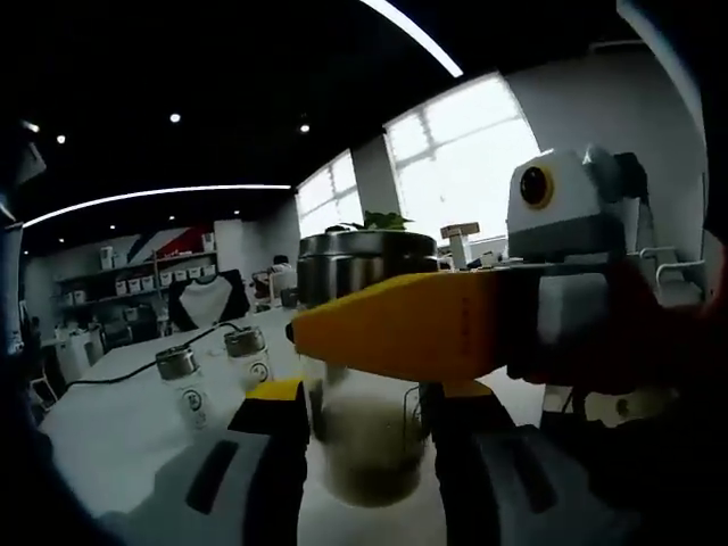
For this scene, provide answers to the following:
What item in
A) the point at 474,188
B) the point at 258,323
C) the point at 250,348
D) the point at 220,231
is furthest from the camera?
the point at 220,231

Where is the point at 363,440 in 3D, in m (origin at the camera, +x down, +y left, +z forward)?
(0.067, 0.003, 0.078)

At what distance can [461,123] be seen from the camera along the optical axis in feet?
6.864

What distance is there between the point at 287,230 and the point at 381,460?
4.916 meters

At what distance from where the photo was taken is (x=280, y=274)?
2.594 m

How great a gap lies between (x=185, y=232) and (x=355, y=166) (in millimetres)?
3827

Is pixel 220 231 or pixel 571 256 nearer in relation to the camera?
pixel 571 256

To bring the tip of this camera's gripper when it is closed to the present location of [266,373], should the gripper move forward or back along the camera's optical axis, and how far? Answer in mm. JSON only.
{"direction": "forward", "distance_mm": 88}

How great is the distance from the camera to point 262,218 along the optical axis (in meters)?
5.312

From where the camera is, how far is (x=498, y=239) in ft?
6.796

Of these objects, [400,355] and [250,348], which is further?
[250,348]

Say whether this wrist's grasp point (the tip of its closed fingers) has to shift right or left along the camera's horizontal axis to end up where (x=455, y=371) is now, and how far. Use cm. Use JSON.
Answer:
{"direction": "right", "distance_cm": 2.1}

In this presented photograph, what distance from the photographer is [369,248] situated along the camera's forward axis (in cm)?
6.8

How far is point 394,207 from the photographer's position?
281.8 centimetres

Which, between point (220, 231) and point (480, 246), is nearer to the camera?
point (480, 246)

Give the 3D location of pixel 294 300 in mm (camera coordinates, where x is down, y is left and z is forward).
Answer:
(33, 89, 262)

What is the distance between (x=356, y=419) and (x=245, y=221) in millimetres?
5739

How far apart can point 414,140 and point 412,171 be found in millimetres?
395

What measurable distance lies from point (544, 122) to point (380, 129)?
203.2cm

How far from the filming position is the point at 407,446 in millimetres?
82

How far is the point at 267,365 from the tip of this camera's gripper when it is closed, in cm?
14.6

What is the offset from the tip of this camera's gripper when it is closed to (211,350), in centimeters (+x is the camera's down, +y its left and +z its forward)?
(14.5, 39.7, 34.9)

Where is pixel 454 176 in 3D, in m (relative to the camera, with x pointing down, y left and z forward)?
(-1.013, -0.877, 2.300)

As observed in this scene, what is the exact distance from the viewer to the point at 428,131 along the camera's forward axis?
2378 mm

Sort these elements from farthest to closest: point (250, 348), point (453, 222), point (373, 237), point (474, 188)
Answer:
point (453, 222) > point (474, 188) > point (250, 348) > point (373, 237)

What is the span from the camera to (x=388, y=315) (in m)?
0.048

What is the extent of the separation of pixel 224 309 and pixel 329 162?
123.98 inches
